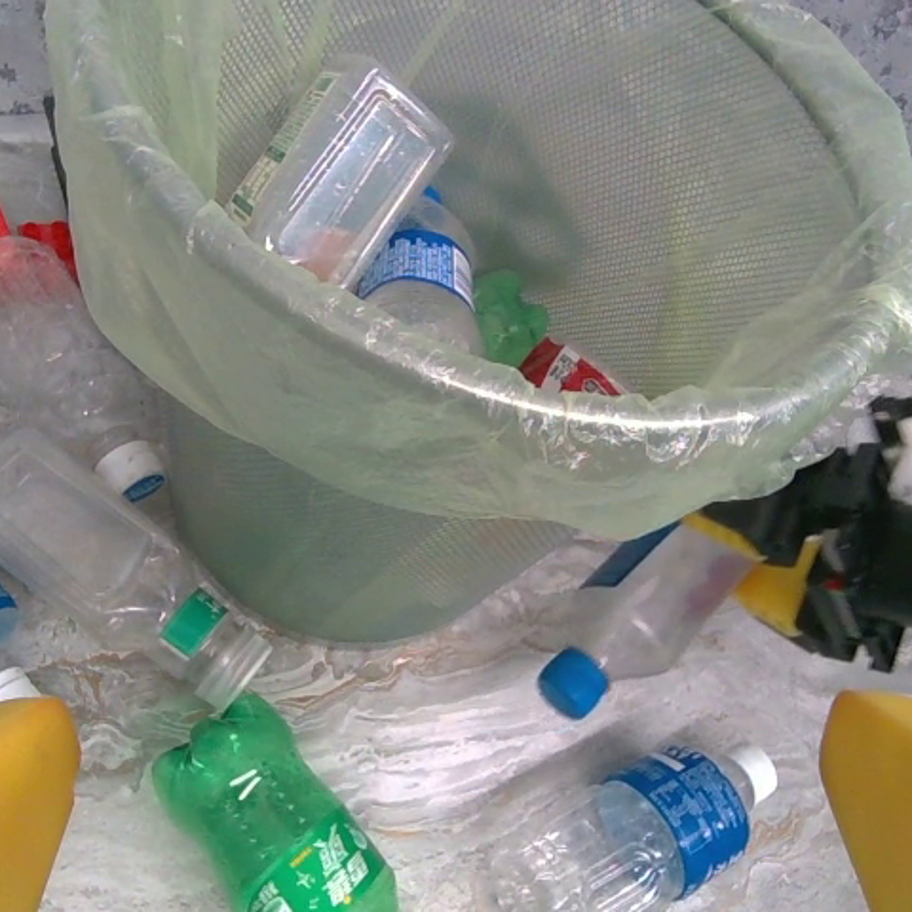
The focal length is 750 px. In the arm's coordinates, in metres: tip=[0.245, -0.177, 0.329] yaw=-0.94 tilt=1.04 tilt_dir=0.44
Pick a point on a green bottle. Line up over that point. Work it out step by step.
Green bottle: pixel (287, 850)
Going straight down, the gripper lands at: (256, 870)
Error right in the image ≈ 0.012 m
Error up in the image ≈ 0.008 m
Image right, in the arm's axes = (cos(yaw), sin(yaw)) = (cos(-0.94), sin(-0.94)) = (0.590, -0.808)
Image up, in the arm's axes = (-sin(yaw), cos(yaw)) = (0.808, 0.590)
Move = error right · image right + error up · image up = 0.012 · (0.590, -0.808) + 0.008 · (0.808, 0.590) = (0.014, -0.005) m
Target = tip + move = (0.245, -0.177) + (0.014, -0.005) = (0.259, -0.182) m
Length of the move = √(0.014² + (-0.005)²) = 0.015 m
Lined up before moving (within 0.02 m)? 0.015 < 0.02, so yes
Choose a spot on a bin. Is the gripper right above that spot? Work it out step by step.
Bin: pixel (688, 170)
Going straight down, the gripper lands at: (256, 870)
Error right in the image ≈ 0.141 m
Error up in the image ≈ 0.269 m
Image right, in the arm's axes = (cos(yaw), sin(yaw)) = (cos(-0.94), sin(-0.94)) = (0.590, -0.808)
Image up, in the arm's axes = (-sin(yaw), cos(yaw)) = (0.808, 0.590)
Move = error right · image right + error up · image up = 0.141 · (0.590, -0.808) + 0.269 · (0.808, 0.590) = (0.301, 0.045) m
Target = tip + move = (0.245, -0.177) + (0.301, 0.045) = (0.546, -0.132) m
Length of the move = √(0.301² + 0.045²) = 0.304 m
Lined up (within 0.02 m)? 0.304 ≥ 0.02, so no
